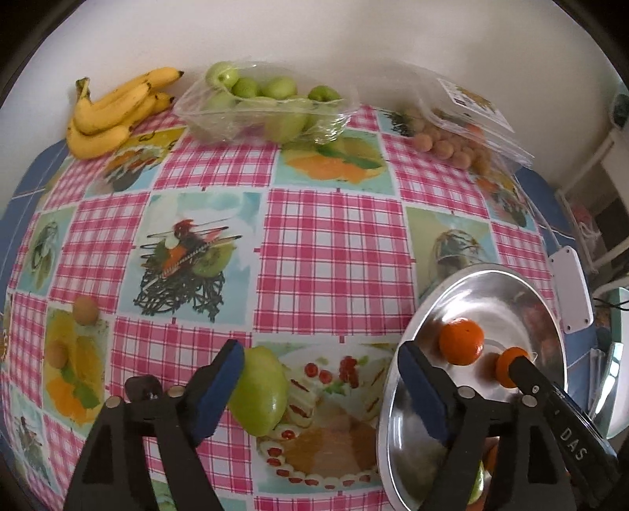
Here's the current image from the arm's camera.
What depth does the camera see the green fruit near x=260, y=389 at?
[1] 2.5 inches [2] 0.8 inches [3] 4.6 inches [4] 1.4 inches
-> [3]
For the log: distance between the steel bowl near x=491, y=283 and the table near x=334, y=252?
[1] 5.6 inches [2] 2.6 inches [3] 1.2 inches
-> [1]
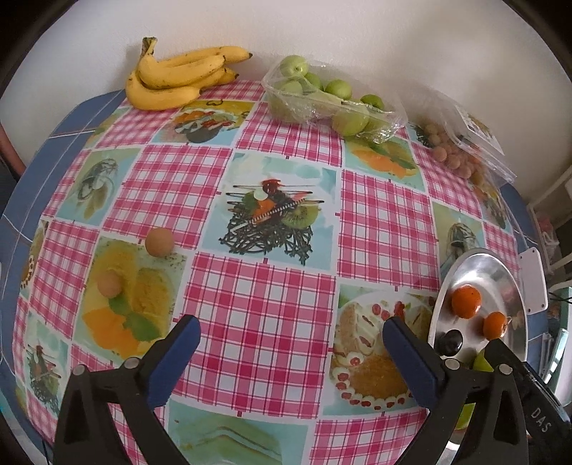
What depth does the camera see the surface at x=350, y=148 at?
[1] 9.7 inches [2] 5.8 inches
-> [1]
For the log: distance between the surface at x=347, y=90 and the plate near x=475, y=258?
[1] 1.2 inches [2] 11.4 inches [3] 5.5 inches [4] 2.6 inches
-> [2]
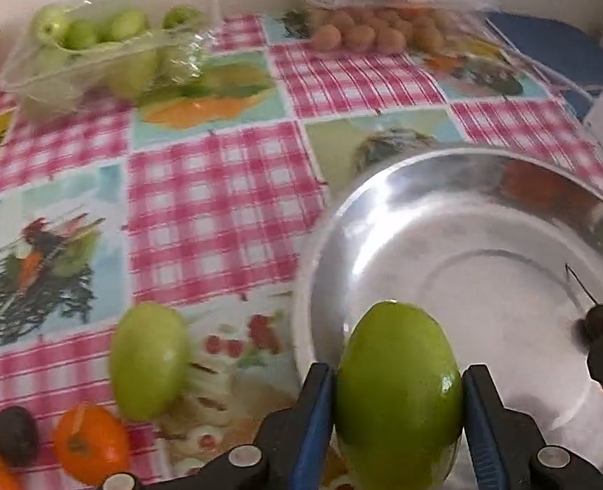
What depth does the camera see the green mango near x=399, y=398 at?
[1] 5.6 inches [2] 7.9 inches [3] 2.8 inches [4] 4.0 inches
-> [4]
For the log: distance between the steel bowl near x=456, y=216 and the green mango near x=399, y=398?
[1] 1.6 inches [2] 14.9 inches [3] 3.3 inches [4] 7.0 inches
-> [4]
